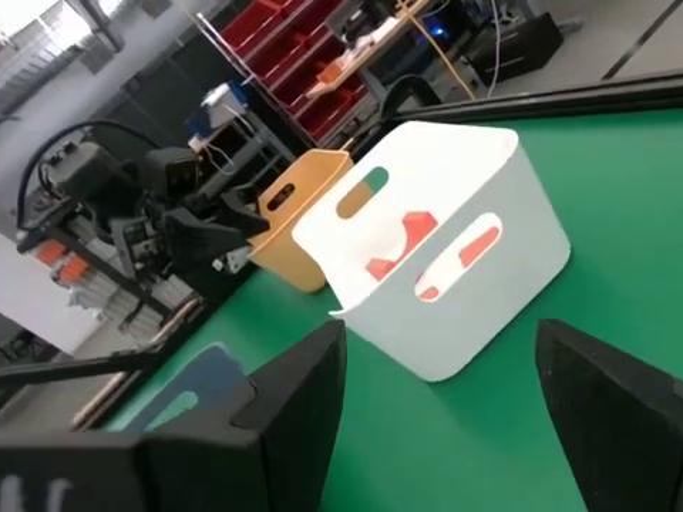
<question>Along the approach direction, how far must the gripper still advance to reach the white bin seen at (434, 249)? (Unit: inches) Reply in plain English.</question>
<answer>Ignoring sideways offset, the white bin is ahead of the fingertips along the gripper's pointing direction by 4.7 in.</answer>
